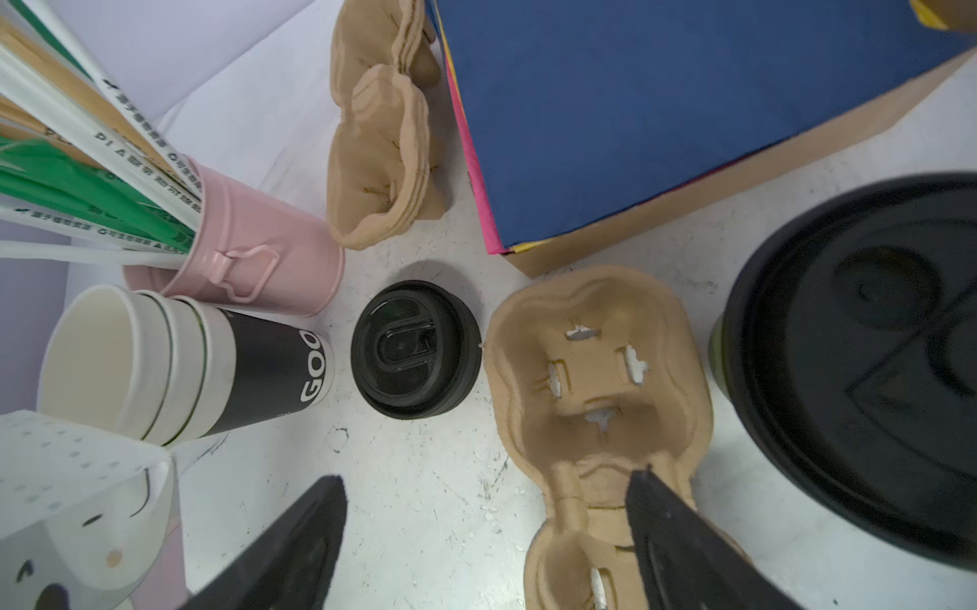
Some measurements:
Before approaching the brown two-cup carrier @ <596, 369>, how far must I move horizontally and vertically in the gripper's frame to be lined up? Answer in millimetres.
In the gripper's own frame, pointing the fingers straight at the brown two-cup carrier @ <596, 369> calls for a shift of 70 mm to the right and 46 mm down.
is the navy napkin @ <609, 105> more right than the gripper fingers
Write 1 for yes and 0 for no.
1
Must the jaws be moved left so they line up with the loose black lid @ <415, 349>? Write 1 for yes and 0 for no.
1
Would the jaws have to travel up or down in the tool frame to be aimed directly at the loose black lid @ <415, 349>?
For pointing at the loose black lid @ <415, 349>, the required vertical shift in the gripper frame is down.
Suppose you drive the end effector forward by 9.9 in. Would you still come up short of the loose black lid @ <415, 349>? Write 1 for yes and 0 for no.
0
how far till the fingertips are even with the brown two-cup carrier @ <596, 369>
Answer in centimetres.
Counting only the direction the gripper points, the brown two-cup carrier @ <596, 369> is ahead of the jaw tips by 11.2 cm.
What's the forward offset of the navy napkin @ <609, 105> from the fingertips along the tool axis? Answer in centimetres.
For the fingertips to be even with the navy napkin @ <609, 105>, the arm must advance 14.6 cm.
